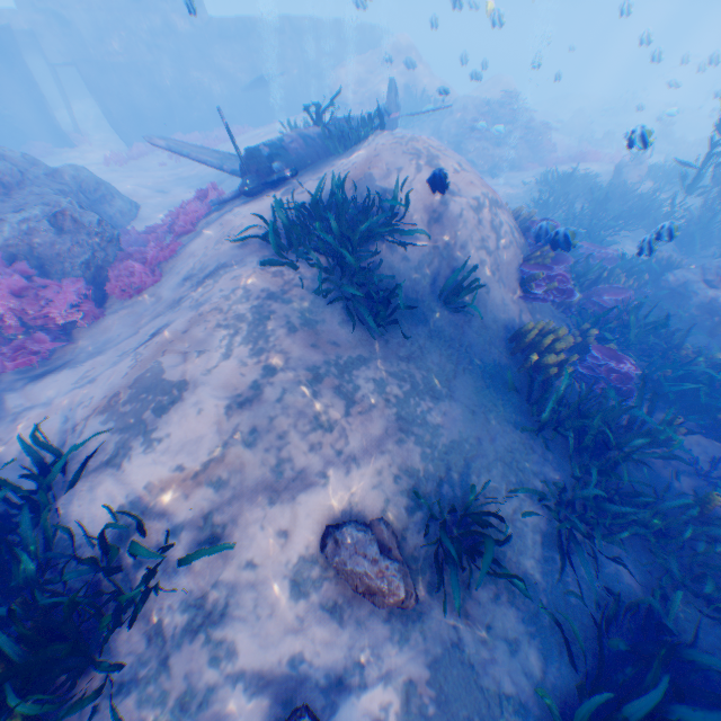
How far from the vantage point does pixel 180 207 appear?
417 inches

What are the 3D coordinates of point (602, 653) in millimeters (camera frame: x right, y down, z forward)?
(2752, 3342, 4105)

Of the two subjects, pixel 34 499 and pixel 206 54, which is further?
pixel 206 54

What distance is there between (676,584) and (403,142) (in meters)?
9.26

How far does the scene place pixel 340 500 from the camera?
15.2 feet

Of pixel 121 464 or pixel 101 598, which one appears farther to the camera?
pixel 121 464

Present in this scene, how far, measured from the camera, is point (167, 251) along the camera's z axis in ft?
28.2

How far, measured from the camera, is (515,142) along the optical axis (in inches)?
836

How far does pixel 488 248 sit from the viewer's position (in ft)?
25.7

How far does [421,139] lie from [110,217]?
11068mm

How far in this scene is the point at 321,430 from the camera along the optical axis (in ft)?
16.1

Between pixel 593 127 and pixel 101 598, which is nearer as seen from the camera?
pixel 101 598

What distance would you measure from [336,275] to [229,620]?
5325 millimetres

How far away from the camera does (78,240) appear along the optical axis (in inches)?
326

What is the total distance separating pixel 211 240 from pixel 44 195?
189 inches

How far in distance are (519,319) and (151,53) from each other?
91.3 ft

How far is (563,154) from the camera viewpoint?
25.3 meters

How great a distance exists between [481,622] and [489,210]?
7.61 metres

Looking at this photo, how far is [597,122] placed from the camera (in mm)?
38938

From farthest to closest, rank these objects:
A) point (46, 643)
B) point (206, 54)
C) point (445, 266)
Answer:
point (206, 54)
point (445, 266)
point (46, 643)

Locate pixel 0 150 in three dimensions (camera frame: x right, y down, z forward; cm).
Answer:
(-1158, -676, 1159)

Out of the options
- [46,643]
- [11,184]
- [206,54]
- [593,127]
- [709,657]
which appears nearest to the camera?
[46,643]

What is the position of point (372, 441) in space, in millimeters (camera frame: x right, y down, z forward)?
(167, 1136, 5086)
